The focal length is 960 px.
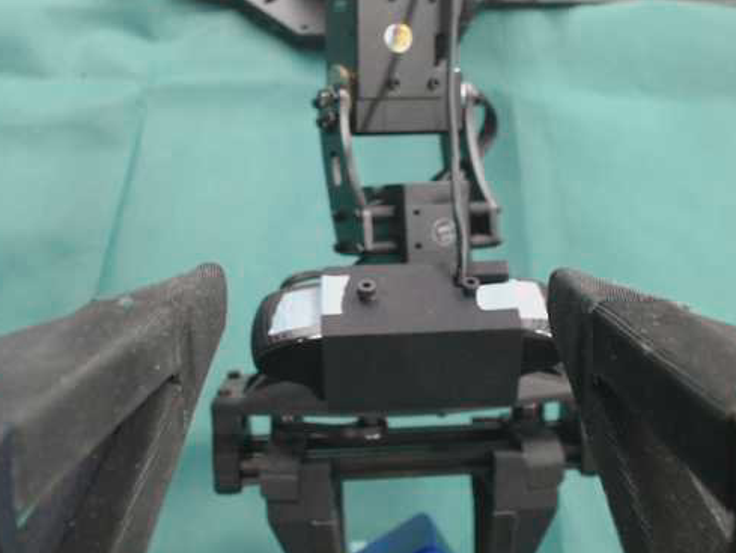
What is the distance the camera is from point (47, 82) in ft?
2.047

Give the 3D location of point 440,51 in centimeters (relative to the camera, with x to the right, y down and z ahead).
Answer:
(2.2, -6.8, 28.9)

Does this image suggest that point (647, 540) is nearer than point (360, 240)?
Yes

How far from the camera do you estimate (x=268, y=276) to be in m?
0.527

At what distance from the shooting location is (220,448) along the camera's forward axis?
0.277 meters

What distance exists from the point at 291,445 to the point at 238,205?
0.297 m

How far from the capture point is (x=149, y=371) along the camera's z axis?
0.419 ft

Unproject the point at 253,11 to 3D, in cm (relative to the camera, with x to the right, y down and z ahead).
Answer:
(-7.8, -18.2, 65.2)

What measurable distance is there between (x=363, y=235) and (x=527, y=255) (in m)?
0.273

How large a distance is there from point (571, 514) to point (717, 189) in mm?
239

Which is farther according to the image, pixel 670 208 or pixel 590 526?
pixel 670 208

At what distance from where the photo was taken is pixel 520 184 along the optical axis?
1.877 ft

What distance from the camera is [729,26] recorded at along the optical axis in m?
0.652

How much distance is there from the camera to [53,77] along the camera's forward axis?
2.058 feet

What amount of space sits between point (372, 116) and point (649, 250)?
0.297 meters

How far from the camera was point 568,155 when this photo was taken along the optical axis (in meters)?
0.589

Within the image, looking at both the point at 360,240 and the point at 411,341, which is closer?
the point at 411,341
